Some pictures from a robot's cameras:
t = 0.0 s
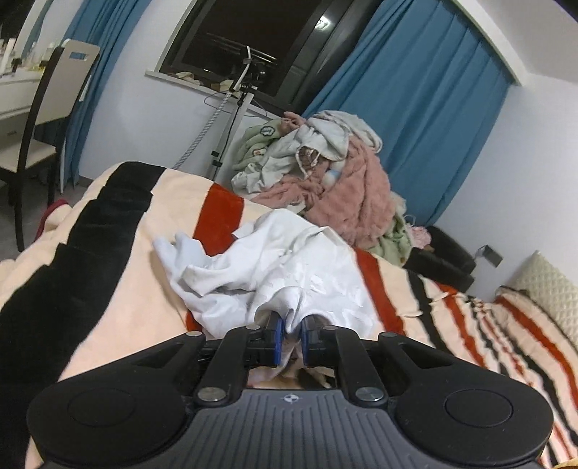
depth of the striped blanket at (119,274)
274 mm
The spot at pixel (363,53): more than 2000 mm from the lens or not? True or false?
false
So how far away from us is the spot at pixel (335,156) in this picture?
1196 mm
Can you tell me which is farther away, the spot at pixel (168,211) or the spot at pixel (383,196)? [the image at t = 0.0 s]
the spot at pixel (383,196)
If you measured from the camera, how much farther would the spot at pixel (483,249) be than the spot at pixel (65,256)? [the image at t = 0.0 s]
1372 mm
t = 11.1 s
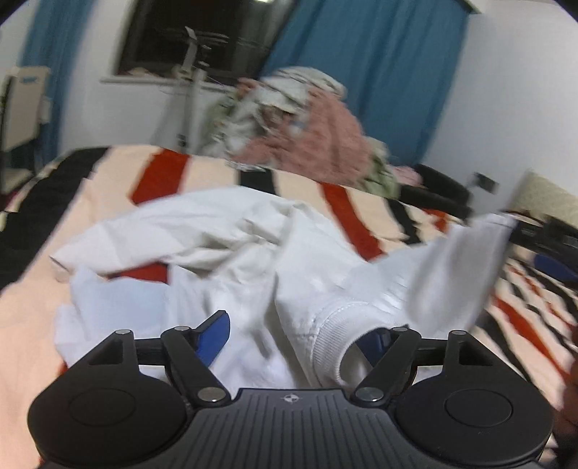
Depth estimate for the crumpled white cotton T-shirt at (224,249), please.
324 mm
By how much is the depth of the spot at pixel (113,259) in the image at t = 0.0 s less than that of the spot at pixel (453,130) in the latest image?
1392 mm
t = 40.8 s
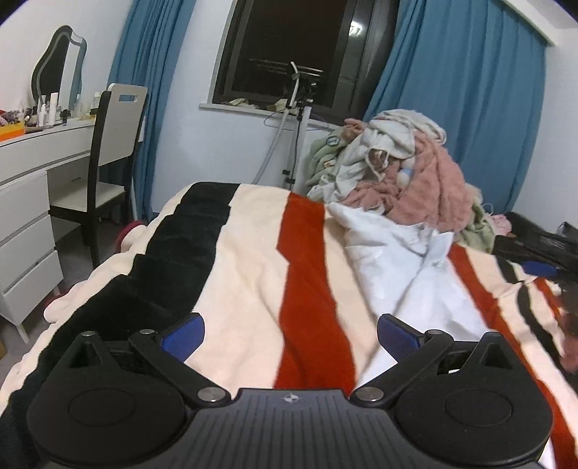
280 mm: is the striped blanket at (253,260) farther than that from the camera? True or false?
true
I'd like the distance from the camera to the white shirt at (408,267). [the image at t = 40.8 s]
432 mm
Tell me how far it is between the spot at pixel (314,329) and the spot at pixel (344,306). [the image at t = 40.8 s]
70 mm
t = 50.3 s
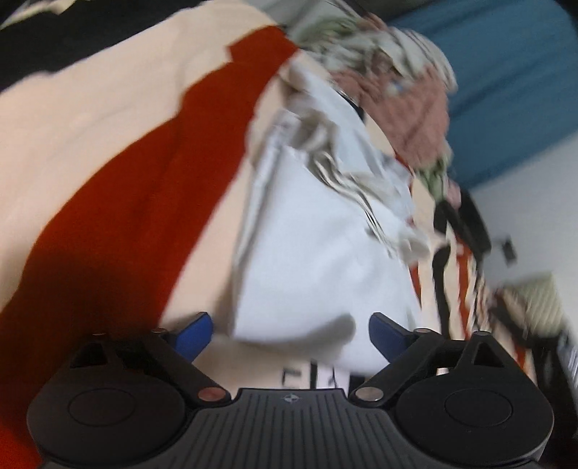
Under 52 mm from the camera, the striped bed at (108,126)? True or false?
false
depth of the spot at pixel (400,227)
307 mm
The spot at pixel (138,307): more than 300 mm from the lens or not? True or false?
false
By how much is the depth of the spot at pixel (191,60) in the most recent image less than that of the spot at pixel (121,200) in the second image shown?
155 mm
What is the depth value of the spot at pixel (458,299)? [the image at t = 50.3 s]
626 mm
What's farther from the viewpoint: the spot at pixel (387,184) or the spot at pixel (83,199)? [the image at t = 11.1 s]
the spot at pixel (387,184)
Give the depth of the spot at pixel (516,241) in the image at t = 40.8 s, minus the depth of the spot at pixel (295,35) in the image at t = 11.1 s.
-179 mm
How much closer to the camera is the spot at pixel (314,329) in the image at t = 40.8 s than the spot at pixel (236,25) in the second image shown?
977 mm
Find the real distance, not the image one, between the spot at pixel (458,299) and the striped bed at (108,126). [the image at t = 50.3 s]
788 mm
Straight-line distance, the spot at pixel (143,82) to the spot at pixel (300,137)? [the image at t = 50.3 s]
149 mm
